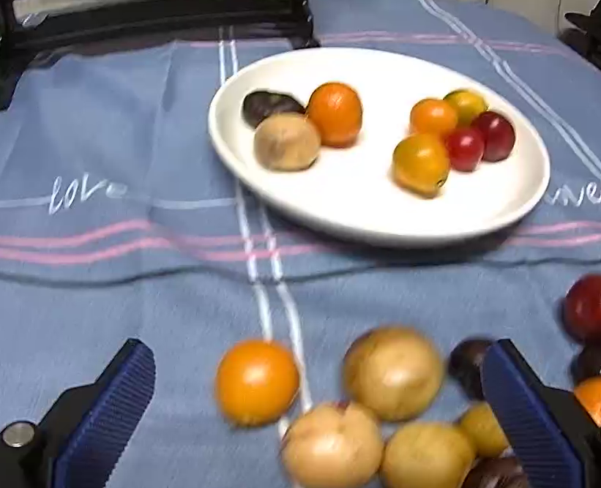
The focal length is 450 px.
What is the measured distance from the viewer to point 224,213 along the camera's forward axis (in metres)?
0.284

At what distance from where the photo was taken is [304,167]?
1.017 ft

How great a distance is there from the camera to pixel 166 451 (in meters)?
0.175

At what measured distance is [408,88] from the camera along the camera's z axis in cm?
39.4

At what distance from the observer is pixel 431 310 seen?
238 mm

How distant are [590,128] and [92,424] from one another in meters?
0.483

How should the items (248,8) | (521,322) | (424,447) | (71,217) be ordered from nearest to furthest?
1. (424,447)
2. (521,322)
3. (71,217)
4. (248,8)

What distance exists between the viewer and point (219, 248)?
0.259 m

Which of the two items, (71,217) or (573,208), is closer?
(71,217)

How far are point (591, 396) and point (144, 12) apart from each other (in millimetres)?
515

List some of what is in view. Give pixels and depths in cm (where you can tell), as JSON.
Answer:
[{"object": "blue cloth", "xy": [24, 304], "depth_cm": 21.8}, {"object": "orange", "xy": [258, 383], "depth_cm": 17.8}, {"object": "pale fruit", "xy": [333, 447], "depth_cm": 16.0}, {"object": "plate", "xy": [368, 209]}]

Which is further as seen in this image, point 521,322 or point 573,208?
point 573,208

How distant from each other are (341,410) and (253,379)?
3.8 cm

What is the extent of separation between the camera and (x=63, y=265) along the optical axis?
24.1cm

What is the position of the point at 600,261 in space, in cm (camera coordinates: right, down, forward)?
(21.1, 1.5, 26.7)

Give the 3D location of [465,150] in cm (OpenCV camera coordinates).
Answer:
(12.0, -6.7, 30.7)

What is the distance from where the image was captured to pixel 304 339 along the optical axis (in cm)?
21.8

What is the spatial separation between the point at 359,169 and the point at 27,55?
407 mm
